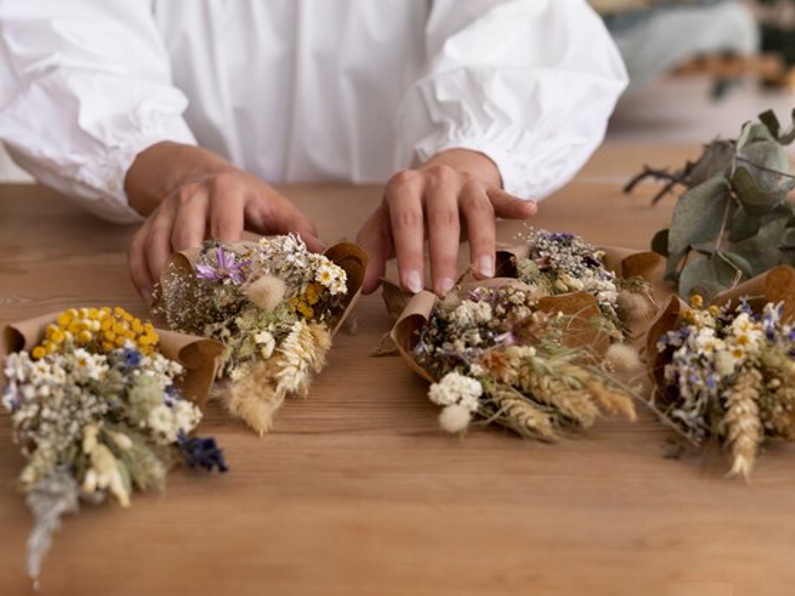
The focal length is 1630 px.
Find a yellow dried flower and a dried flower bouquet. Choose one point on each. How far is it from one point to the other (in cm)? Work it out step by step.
Yellow dried flower: at (97, 330), depth ≈ 102.2 cm
Dried flower bouquet: at (100, 410), depth ≈ 96.1 cm
Difference in the image plane ≈ 4.8 cm
Depth difference = 102.2 − 96.1 = 6.1 cm
Total distance = √(difference in the image plane² + depth difference²) = √(4.8² + 6.1²) = 7.8 cm
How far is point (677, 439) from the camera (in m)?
1.022
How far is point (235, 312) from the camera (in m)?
1.114
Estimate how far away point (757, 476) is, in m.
0.986
